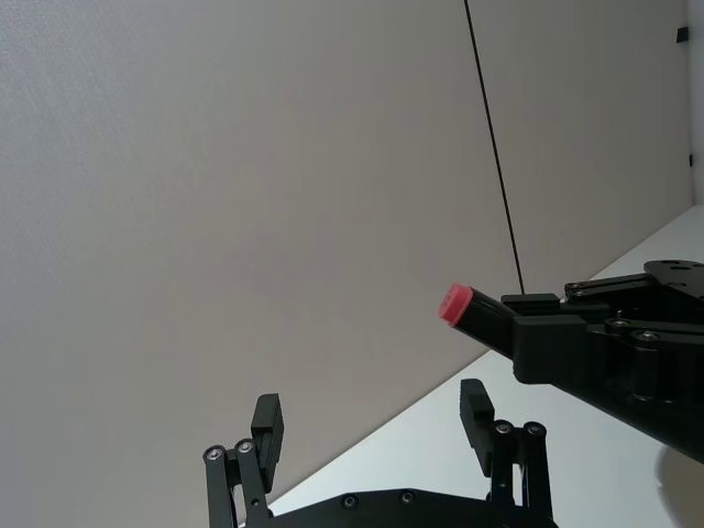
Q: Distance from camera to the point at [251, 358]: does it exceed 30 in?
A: No.
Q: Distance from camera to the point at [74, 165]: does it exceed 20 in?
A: No.
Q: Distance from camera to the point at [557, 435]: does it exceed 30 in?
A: No.
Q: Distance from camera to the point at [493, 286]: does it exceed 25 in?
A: No.
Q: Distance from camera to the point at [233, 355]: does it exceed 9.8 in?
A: Yes.
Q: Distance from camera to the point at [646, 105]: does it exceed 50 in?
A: No.
